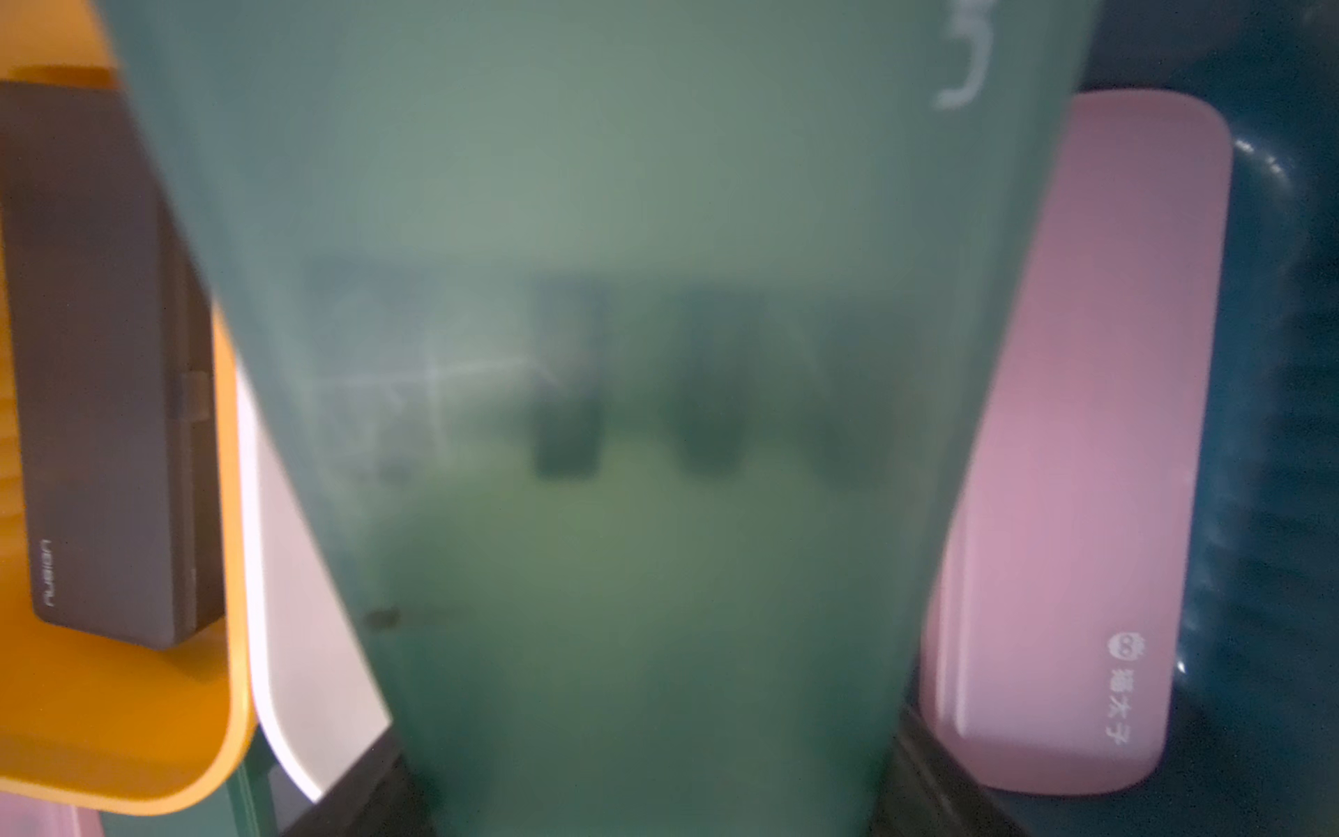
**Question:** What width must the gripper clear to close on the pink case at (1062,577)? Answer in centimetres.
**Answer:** I'd put it at 6.6cm.

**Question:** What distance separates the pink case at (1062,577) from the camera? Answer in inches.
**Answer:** The camera is 6.1in from the pink case at (1062,577).

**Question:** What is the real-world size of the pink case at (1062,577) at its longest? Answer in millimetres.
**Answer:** I make the pink case at (1062,577) about 216mm.

